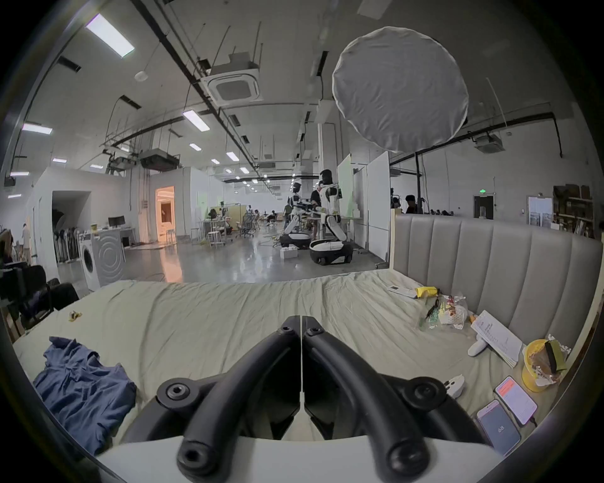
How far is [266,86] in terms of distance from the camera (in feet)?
12.782

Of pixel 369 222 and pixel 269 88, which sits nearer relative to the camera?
pixel 369 222

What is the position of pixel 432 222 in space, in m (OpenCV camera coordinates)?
(0.605, -0.092, 0.684)

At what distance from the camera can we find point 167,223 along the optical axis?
588.4 cm

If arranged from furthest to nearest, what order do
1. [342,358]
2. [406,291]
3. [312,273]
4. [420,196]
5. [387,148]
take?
[312,273]
[420,196]
[387,148]
[406,291]
[342,358]

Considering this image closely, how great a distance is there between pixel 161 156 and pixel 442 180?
10819 mm

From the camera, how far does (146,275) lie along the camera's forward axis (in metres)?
2.415

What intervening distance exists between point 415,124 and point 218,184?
7.413 meters

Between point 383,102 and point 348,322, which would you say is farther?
point 383,102

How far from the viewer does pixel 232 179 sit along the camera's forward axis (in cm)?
682.5

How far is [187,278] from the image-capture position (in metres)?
2.492

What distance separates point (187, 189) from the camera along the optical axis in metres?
5.795

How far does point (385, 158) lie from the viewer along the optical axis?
2.343m

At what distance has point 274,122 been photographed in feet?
19.420

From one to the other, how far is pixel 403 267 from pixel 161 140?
8418 mm

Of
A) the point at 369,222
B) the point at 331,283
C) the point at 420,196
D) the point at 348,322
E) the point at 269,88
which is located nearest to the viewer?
the point at 348,322

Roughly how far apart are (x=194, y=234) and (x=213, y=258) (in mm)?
3243

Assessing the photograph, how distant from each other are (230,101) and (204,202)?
4842 millimetres

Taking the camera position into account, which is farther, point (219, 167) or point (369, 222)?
point (219, 167)

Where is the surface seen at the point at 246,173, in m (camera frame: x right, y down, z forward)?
(-2.392, -2.952, 7.108)

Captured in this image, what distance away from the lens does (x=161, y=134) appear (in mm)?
4652

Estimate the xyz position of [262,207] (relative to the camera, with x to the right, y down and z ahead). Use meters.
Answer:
(-1.623, -1.396, 7.089)

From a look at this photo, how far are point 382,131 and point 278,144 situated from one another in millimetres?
7335
